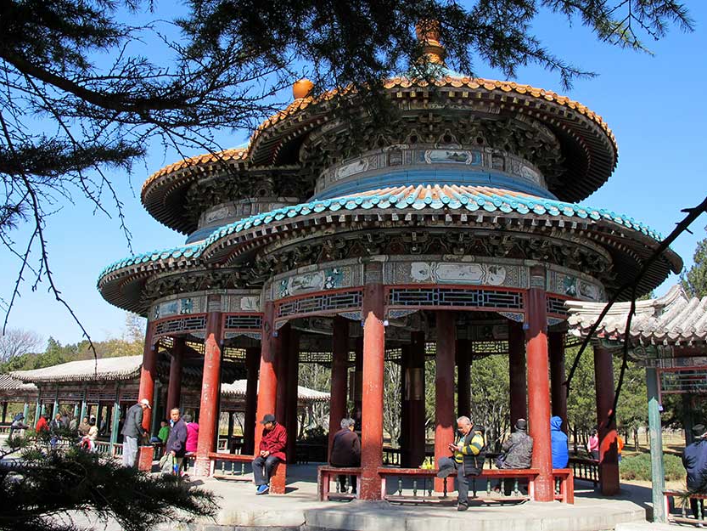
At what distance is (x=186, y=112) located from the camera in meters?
4.15

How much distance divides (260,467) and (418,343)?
19.3 feet

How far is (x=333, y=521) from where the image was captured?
8.01m

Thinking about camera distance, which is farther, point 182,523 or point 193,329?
point 193,329

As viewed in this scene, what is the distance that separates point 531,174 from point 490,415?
2346cm

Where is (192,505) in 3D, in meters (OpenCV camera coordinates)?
(-0.82, 1.22, 3.45)

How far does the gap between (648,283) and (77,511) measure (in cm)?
1121

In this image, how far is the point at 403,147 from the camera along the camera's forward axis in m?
11.3

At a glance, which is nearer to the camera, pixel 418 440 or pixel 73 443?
pixel 73 443

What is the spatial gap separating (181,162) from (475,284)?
738 cm

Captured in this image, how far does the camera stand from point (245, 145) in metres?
14.9

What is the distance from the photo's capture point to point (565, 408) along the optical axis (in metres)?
13.6

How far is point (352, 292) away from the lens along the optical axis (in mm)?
10119

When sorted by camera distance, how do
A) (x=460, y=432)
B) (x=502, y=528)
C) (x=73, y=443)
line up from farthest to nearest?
(x=460, y=432) > (x=502, y=528) > (x=73, y=443)

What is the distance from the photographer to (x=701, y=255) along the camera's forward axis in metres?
30.2

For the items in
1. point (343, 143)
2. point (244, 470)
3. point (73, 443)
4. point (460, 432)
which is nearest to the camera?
point (73, 443)

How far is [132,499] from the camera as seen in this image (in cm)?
318

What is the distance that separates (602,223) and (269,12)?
6420 mm

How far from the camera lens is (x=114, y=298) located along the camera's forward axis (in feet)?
52.6

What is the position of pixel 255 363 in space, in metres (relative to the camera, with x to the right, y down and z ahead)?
(-2.61, 2.59, 17.95)

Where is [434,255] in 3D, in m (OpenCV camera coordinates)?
(1.18, -0.15, 9.86)

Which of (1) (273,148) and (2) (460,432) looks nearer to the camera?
(2) (460,432)

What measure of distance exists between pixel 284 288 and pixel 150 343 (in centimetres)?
528
